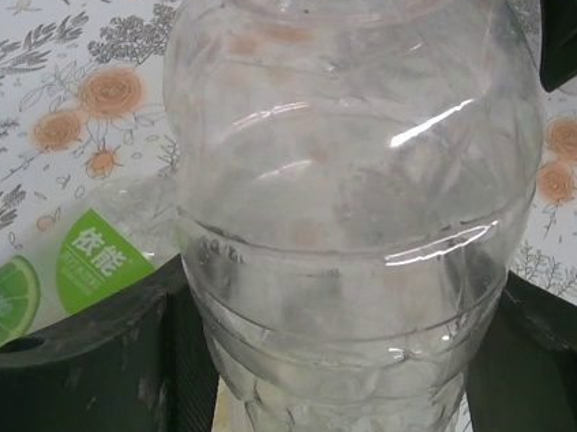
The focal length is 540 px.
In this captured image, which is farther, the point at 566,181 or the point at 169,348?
the point at 566,181

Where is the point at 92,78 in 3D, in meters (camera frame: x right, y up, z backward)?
(-0.132, 0.094, -0.367)

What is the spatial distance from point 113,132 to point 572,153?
0.316 meters

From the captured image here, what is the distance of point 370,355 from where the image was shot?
73mm

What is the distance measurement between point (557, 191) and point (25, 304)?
0.322 metres

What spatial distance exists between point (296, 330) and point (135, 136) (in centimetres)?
30.2

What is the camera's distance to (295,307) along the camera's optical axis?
0.244 ft

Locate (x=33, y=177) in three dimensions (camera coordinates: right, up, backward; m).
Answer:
(-0.153, 0.024, -0.335)

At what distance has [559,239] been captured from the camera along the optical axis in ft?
1.104

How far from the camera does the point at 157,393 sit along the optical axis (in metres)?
0.096

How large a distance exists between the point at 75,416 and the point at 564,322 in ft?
0.234

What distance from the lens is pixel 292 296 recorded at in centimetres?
7.5

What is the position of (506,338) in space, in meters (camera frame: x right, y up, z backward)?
(0.038, -0.021, -0.091)

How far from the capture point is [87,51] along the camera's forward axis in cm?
37.7

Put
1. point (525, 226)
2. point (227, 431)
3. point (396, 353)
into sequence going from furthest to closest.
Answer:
point (525, 226), point (227, 431), point (396, 353)

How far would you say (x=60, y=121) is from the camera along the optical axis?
352 millimetres

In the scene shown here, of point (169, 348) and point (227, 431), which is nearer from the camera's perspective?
point (169, 348)

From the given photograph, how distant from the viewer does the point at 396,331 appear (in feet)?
0.242

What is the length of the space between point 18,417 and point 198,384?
0.211 feet

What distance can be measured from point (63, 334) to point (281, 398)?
35 mm

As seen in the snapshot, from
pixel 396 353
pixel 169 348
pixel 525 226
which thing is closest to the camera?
pixel 396 353

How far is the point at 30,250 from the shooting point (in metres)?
0.260
